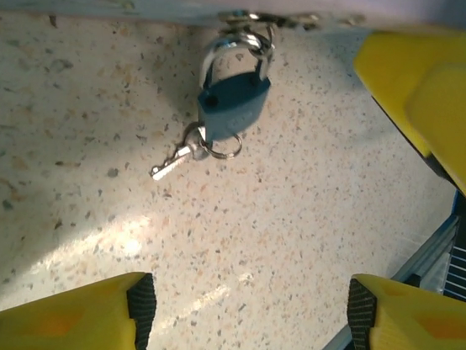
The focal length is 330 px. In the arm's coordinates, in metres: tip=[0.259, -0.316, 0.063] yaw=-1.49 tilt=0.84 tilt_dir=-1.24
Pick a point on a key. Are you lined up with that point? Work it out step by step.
Key: pixel (173, 163)
Spot straight below the gripper: (152, 231)
Offset right in the picture: about 0.011 m
Offset up in the picture: about 0.025 m
Picture right, in the arm's axes = (cos(yaw), sin(yaw)) = (cos(-1.49), sin(-1.49)) = (0.081, -0.997)
Picture up, in the arm's axes = (-sin(yaw), cos(yaw)) = (0.997, 0.081)
Move = offset right * picture right + offset up * picture up = 0.011 * (0.081, -0.997) + 0.025 * (0.997, 0.081) = (0.026, -0.009) m
Target = tip + move = (0.259, -0.316) + (0.026, -0.009) = (0.285, -0.325) m
Length of the move = sqrt(0.026^2 + (-0.009)^2) = 0.028 m
Lined up (within 0.02 m)? 0.028 >= 0.02, so no
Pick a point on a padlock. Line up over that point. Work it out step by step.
Padlock: pixel (234, 107)
Spot straight below the gripper: (152, 231)
Offset right in the picture: about 0.018 m
Offset up in the picture: about 0.048 m
Picture right, in the arm's axes = (cos(yaw), sin(yaw)) = (cos(-1.49), sin(-1.49)) = (0.081, -0.997)
Picture up, in the arm's axes = (-sin(yaw), cos(yaw)) = (0.997, 0.081)
Move = offset right * picture right + offset up * picture up = 0.018 * (0.081, -0.997) + 0.048 * (0.997, 0.081) = (0.049, -0.014) m
Target = tip + move = (0.259, -0.316) + (0.049, -0.014) = (0.308, -0.330) m
Length of the move = sqrt(0.049^2 + (-0.014)^2) = 0.051 m
Lined up before the move (within 0.02 m)? 0.051 >= 0.02, so no
